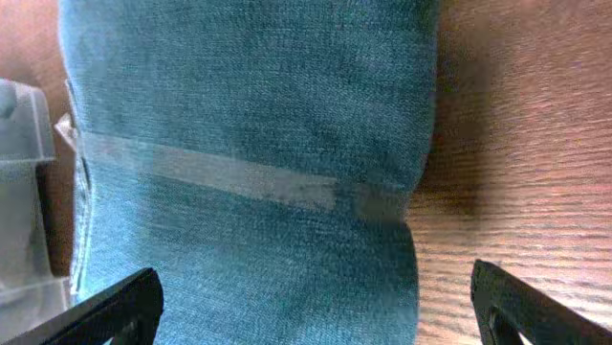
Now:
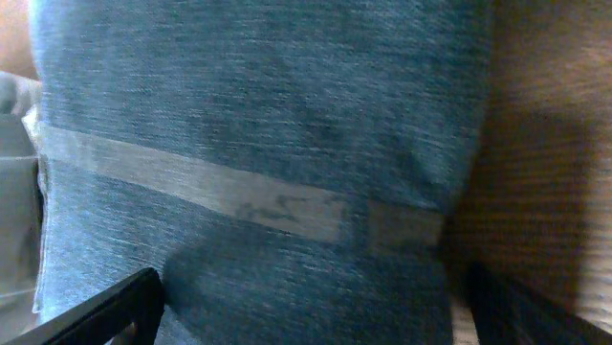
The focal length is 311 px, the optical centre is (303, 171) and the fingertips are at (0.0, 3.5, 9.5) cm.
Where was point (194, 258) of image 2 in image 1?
[226, 233]
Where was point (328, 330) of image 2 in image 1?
[334, 273]
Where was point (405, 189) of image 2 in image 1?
[384, 175]
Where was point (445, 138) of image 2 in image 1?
[409, 140]
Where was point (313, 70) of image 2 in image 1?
[319, 94]
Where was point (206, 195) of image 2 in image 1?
[238, 185]
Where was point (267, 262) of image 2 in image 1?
[288, 230]
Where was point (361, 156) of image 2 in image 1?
[354, 153]
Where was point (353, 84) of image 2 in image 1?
[348, 104]
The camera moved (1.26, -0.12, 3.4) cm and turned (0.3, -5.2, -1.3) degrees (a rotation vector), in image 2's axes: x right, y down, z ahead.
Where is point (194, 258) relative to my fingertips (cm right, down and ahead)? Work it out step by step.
Same point in image 1: (226, 233)
Lens distortion: small
Without the rotation = (226, 233) rotated by (-0.3, 5.2, 1.3) degrees = (254, 232)
Parallax in x = 254 − 194 = 60 px
Pixels from centre = 254 − 303 = -49 px
Depth = (focal length × move right − pixels from centre × move ahead) ÷ parallax = (311 × 1.26 − (-49) × 3.4) ÷ 60 = (391.86 − (-166.6)) ÷ 60 = 558.46 ÷ 60 = 9.3 cm
Right of the camera = (x − centre x) × depth ÷ focal length = (194 − 303) × 9.3 ÷ 311 = -3.3 cm
Down from the camera = (y − centre y) × depth ÷ focal length = (258 − 171) × 9.3 ÷ 311 = 2.6 cm
Offset = (right, down, depth) − fingertips = (-3.3, 2.6, 9.3) − (0.0, 3.5, 9.5) = (-3.3, -0.9, -0.2) cm
Would closing now pinch that exact spot? maybe
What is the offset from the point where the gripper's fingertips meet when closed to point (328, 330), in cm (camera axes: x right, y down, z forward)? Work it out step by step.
Same point in image 1: (334, 273)
Lens distortion: small
Without the rotation = (334, 273) rotated by (-0.3, 5.2, 1.3) degrees = (361, 277)
Parallax in y = 277 − 330 = -53 px
Pixels from centre = 277 − 171 = 106 px
Depth = (focal length × move down − pixels from centre × move ahead) ÷ parallax = (311 × (-0.12) − 106 × 3.4) ÷ (-53) = (-37.32 − 360.4) ÷ (-53) = -397.72 ÷ (-53) = 7.5 cm
Right of the camera = (x − centre x) × depth ÷ focal length = (328 − 303) × 7.5 ÷ 311 = 0.6 cm
Down from the camera = (y − centre y) × depth ÷ focal length = (330 − 171) × 7.5 ÷ 311 = 3.8 cm
Offset = (right, down, depth) − fingertips = (0.6, 3.8, 7.5) − (0.0, 3.5, 9.5) = (0.6, 0.3, -2.0) cm
Would closing now pinch that exact spot? yes
